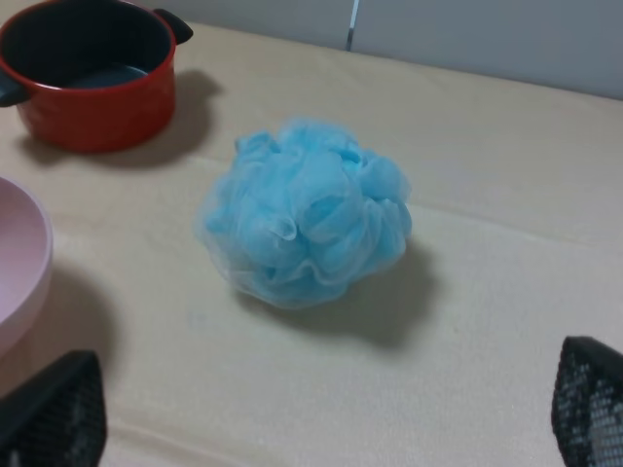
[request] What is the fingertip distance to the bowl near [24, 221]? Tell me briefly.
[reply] Close to 35 centimeters.
